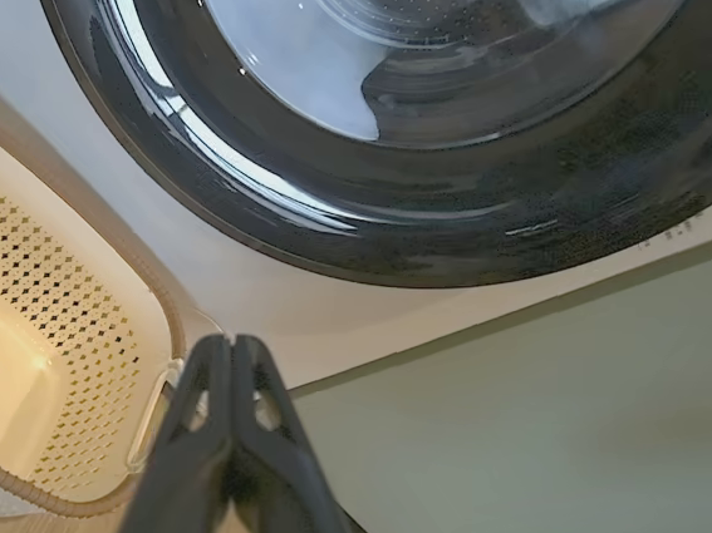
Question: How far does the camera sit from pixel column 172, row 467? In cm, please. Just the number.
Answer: 7.7

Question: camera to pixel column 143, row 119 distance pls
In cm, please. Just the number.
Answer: 43.0

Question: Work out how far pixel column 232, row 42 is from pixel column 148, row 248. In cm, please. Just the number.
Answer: 21.2

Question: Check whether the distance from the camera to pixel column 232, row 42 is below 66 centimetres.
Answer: Yep

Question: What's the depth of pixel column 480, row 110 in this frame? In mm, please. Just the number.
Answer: 447

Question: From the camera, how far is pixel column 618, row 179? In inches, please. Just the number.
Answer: 16.8

